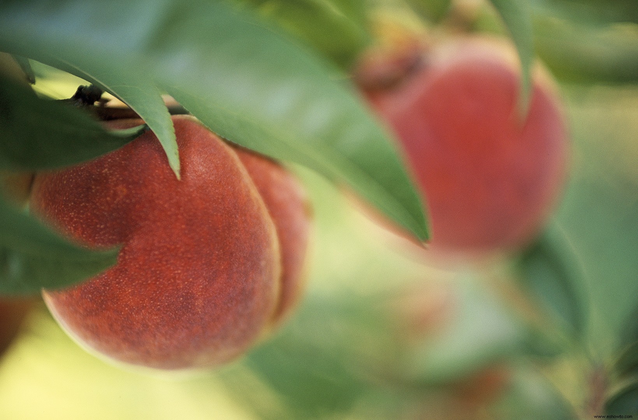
### Tell me if the green leaf at pixel <134, 100> is nearer to the camera than 10 centimetres.
nope

### Tell me the distance from the camera to the peach at pixel <174, 249>. No need to be exact.
22 centimetres

### The point at <257, 41> or the point at <450, 184>: which one is nearer the camera?
the point at <257, 41>

### Which is more close to camera, the point at <138, 168> or the point at <508, 143>?
the point at <138, 168>

